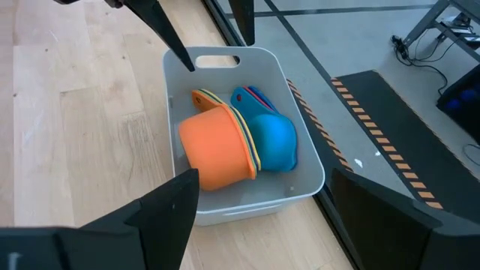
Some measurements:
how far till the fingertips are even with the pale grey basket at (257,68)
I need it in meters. 0.247 m.
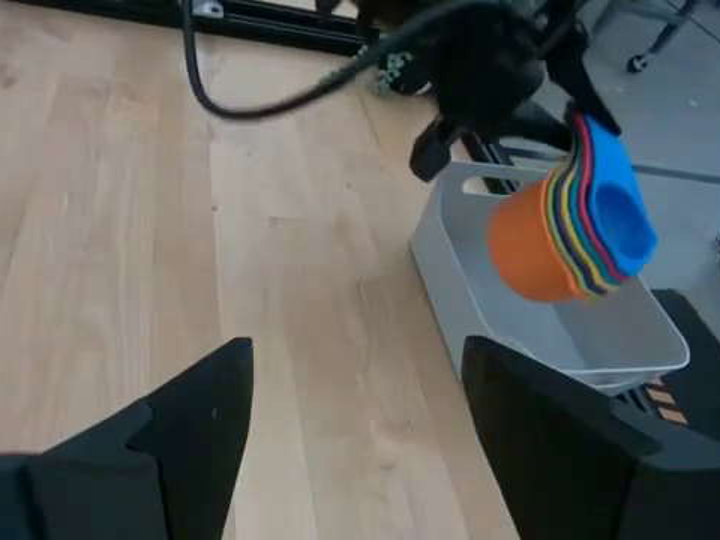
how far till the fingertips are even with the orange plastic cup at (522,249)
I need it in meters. 0.196 m.
